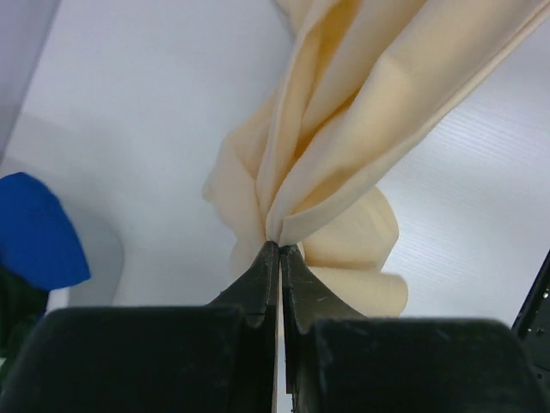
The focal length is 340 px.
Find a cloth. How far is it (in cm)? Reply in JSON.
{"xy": [40, 249], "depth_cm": 29.6}
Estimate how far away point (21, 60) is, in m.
0.462
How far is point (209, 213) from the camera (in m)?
0.435
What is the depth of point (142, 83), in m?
0.445
